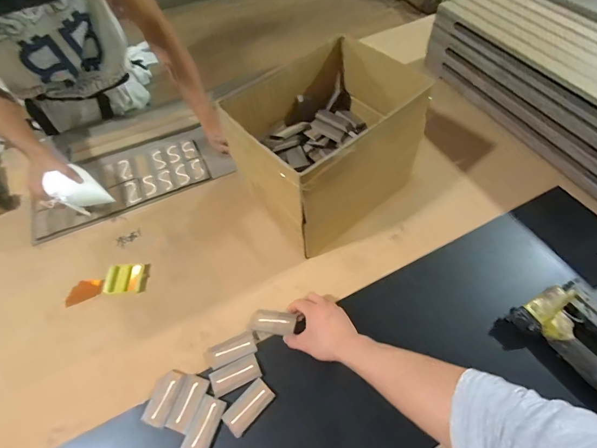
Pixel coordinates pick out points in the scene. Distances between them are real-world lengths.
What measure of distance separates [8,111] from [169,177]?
36.1cm

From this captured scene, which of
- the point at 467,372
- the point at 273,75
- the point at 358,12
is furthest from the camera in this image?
the point at 358,12

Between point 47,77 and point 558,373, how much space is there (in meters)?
1.165

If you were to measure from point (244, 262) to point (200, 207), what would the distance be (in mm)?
170

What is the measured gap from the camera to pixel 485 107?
2.765 feet

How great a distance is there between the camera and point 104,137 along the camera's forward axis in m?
0.870

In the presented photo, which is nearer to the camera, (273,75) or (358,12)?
(273,75)

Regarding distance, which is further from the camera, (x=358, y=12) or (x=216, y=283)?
(x=358, y=12)

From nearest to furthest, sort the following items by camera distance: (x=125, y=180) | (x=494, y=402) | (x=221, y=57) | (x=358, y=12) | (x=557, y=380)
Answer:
(x=494, y=402) < (x=557, y=380) < (x=125, y=180) < (x=358, y=12) < (x=221, y=57)

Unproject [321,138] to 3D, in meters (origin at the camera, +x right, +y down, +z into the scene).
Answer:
(0.049, -0.185, 0.698)

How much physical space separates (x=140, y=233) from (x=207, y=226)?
0.154 metres

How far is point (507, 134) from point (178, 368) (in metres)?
0.901

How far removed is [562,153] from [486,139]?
0.198m

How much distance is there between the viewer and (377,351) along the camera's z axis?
1.353 ft

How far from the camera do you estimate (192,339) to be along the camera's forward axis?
58.4cm

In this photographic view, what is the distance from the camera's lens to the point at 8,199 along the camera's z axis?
777 millimetres

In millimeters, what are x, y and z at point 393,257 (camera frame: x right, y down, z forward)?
(191, 67, 637)

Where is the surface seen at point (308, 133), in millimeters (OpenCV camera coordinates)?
(22, -191, 687)

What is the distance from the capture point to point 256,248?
67.0 cm

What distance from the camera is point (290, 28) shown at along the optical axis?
86.13 inches

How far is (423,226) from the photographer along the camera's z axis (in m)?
0.662

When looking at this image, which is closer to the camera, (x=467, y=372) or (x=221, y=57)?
(x=467, y=372)

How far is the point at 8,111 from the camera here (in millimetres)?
718
